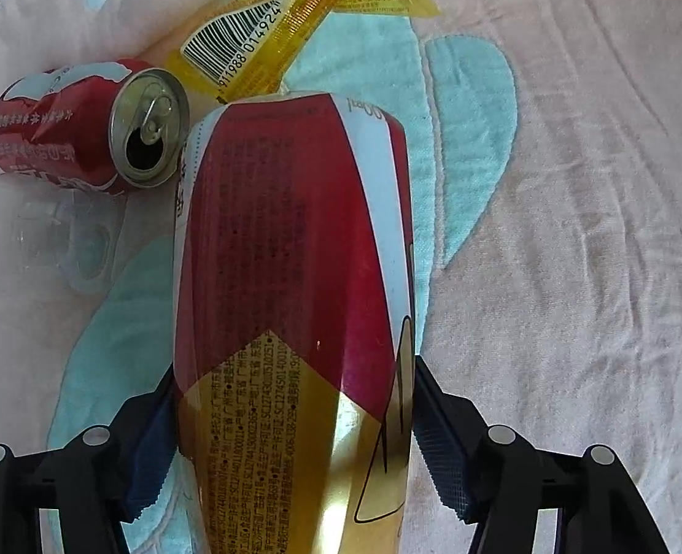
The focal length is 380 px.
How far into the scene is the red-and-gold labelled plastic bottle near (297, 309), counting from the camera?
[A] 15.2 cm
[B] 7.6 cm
[B]

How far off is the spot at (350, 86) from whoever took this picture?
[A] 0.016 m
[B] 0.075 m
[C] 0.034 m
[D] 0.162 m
[D]

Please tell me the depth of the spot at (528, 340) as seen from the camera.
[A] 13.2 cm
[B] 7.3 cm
[A]

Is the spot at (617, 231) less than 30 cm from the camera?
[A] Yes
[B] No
[A]

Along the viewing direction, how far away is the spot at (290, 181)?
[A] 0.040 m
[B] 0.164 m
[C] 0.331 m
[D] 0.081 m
[D]

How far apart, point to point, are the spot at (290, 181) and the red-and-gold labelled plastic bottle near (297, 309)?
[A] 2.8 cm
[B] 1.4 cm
[A]

